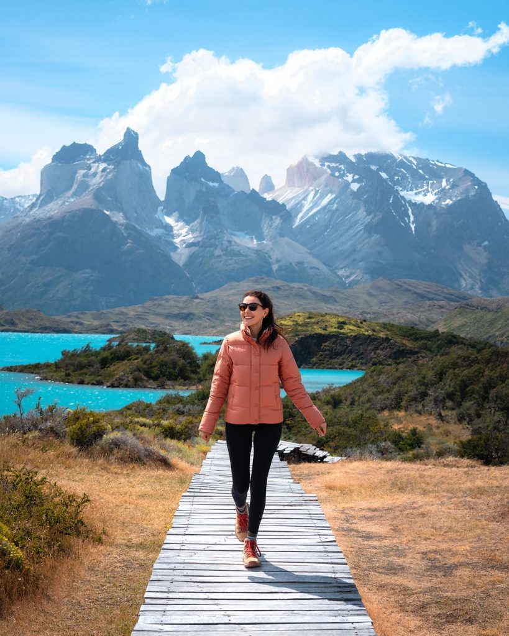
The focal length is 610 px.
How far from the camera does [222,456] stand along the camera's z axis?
1118 cm

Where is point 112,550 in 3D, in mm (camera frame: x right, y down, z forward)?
(-1485, 2429, 6402)

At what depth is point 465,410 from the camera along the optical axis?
2175cm

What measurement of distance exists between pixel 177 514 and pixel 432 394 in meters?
20.3

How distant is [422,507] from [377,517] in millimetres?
899

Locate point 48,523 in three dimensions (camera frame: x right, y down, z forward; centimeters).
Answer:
(-206, 206, 612)

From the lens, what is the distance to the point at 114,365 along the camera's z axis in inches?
2291

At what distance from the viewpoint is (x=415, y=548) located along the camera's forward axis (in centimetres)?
751

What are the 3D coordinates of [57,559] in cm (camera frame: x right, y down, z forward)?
(-181, 223, 564)

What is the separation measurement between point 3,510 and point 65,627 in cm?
177

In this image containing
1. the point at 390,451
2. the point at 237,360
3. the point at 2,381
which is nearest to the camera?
the point at 237,360

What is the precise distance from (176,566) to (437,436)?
55.0 feet

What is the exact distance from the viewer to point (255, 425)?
15.8ft

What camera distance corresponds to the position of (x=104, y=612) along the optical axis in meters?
4.89

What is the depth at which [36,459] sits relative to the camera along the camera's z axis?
9.60 metres

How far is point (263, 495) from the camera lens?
16.0 ft

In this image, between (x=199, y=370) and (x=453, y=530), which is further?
(x=199, y=370)

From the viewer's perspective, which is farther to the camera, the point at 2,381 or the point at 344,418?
the point at 2,381

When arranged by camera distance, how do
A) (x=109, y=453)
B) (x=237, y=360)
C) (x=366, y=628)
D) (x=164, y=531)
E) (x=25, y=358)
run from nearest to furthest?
1. (x=366, y=628)
2. (x=237, y=360)
3. (x=164, y=531)
4. (x=109, y=453)
5. (x=25, y=358)

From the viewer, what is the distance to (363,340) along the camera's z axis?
3120 inches

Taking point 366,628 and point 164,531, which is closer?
point 366,628

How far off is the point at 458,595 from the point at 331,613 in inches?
97.2

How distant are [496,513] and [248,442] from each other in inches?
225
